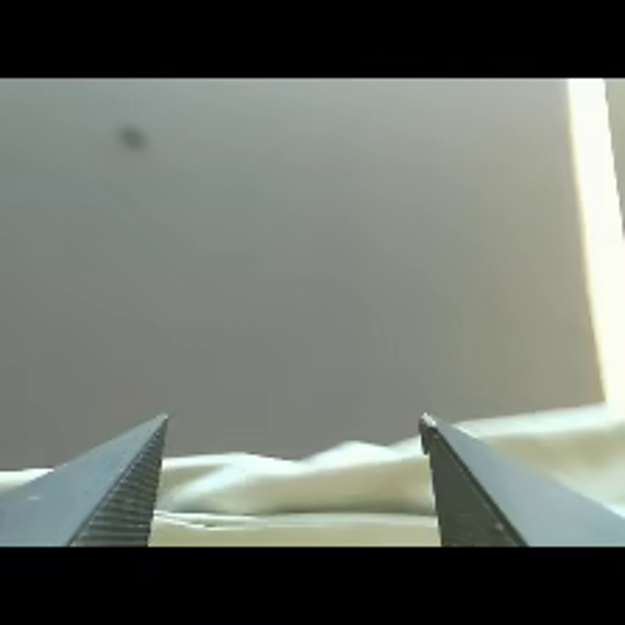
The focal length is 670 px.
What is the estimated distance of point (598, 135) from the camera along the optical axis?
544 mm

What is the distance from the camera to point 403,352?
44.4 centimetres

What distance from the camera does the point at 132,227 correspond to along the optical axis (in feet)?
1.38

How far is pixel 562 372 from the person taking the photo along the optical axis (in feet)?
1.55

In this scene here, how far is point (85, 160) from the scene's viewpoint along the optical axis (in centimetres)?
42.7

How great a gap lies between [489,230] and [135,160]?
25.5cm

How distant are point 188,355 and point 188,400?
0.090 feet

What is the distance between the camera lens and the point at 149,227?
42.4 centimetres

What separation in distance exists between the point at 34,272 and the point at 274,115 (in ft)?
0.64

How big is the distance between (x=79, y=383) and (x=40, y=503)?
1.034ft

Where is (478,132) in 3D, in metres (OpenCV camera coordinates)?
(0.144, -0.147, 0.514)

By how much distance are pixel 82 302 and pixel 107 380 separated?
50mm

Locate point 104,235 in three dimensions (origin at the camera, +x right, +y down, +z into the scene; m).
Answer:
(-0.116, -0.054, 0.416)

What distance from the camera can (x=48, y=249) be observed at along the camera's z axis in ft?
1.33

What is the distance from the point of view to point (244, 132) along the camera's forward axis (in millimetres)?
461

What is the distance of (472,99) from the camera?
0.52 m

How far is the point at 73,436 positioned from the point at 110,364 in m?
0.05

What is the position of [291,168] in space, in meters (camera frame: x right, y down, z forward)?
(0.000, -0.107, 0.462)
